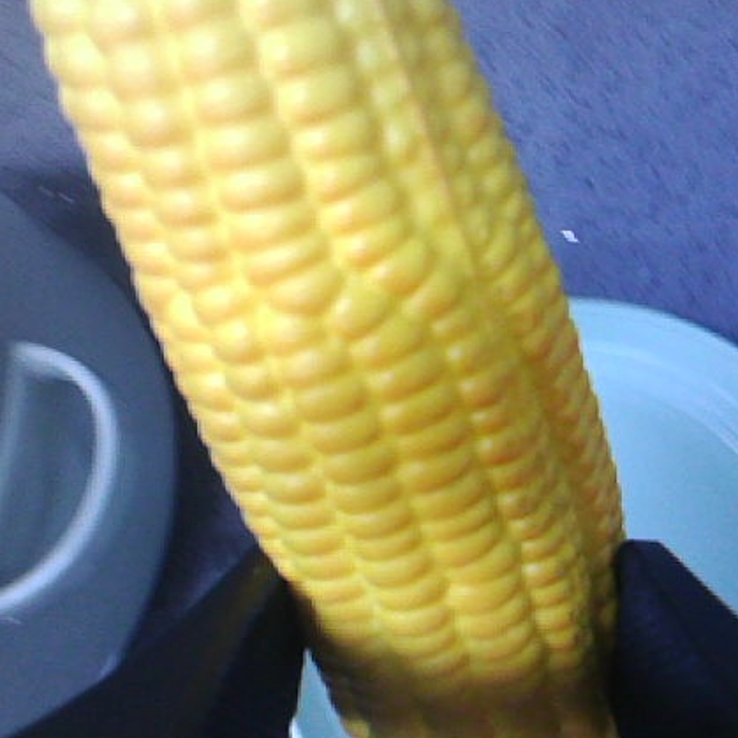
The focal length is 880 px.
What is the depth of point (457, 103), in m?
0.09
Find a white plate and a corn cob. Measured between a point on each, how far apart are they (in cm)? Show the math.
White plate: at (737, 478), depth ≈ 30.6 cm
Corn cob: at (314, 192), depth ≈ 8.5 cm
Difference in the image plane ≈ 12.0 cm
Depth difference = 30.6 − 8.5 = 22.1 cm
Total distance = √(difference in the image plane² + depth difference²) = √(12.0² + 22.1²) = 25.1 cm
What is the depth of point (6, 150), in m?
0.41
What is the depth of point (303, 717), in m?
0.28
